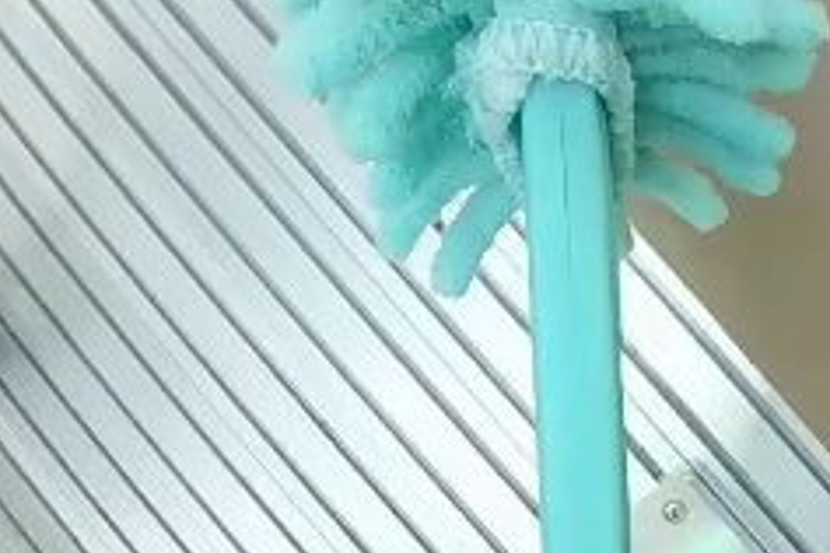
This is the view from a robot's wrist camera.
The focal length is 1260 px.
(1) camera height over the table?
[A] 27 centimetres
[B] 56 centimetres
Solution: [B]
